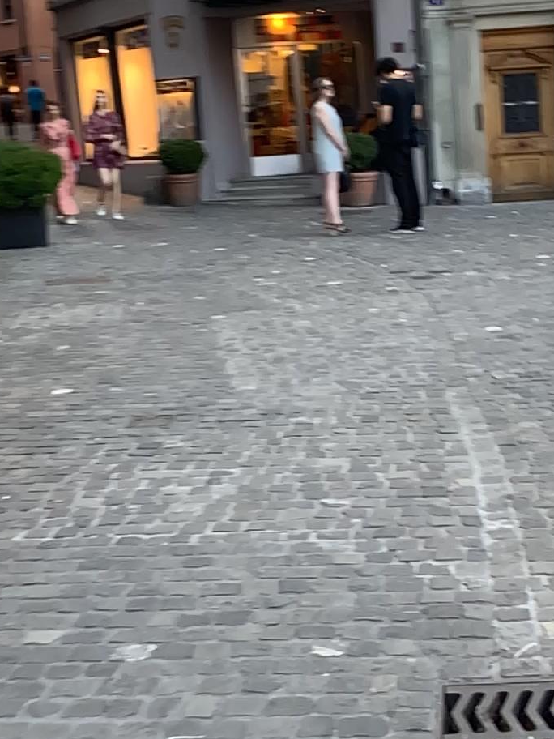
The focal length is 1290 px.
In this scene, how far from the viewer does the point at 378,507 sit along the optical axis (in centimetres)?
439

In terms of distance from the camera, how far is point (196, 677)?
3191mm

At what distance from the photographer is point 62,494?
15.3ft

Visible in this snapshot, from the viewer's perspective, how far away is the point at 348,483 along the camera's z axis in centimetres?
467

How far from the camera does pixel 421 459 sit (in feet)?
16.1

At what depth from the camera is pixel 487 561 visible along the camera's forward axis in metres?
3.83

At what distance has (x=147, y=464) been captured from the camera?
4990 mm
